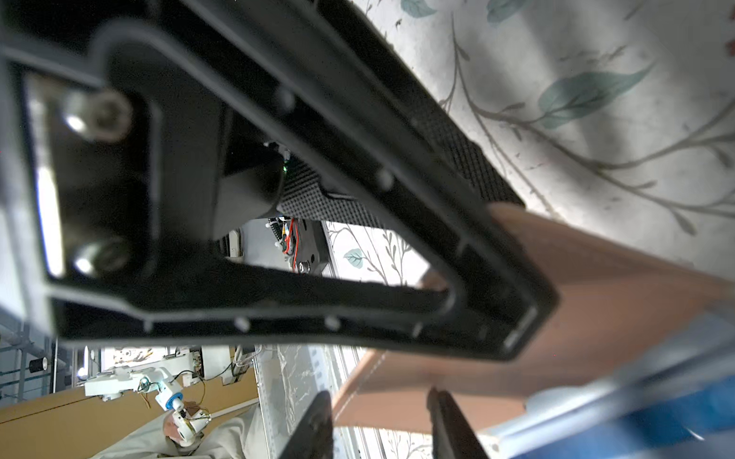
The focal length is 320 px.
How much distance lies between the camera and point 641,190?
85 mm

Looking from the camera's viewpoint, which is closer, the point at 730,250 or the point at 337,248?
the point at 730,250

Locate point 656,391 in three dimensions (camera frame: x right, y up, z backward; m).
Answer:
(0.073, -0.038, -0.077)

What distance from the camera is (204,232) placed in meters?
0.06

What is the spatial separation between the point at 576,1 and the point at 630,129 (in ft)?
0.14

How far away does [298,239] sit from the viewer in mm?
329

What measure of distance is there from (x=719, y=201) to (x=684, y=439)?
54 millimetres

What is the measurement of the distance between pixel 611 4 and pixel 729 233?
65 mm

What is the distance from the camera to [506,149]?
0.12m

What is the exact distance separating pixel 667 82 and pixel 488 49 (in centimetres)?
6.3

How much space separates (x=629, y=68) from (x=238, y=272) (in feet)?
0.37

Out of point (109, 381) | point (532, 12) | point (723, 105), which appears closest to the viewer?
point (723, 105)

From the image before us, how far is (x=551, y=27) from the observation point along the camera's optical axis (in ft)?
0.34

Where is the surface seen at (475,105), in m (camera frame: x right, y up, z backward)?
(0.046, 0.049, -0.133)

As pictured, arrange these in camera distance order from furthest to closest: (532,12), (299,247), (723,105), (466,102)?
(299,247) > (466,102) > (532,12) > (723,105)

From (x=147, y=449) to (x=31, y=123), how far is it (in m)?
1.11

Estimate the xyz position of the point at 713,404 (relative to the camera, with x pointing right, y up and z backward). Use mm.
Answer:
(77, -37, -67)

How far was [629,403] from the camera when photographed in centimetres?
8.2

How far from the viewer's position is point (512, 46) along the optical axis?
0.12m

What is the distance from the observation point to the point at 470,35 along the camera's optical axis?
13.1cm

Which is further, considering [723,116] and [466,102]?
[466,102]

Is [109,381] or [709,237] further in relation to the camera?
[109,381]

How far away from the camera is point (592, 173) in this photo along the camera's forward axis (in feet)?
0.31
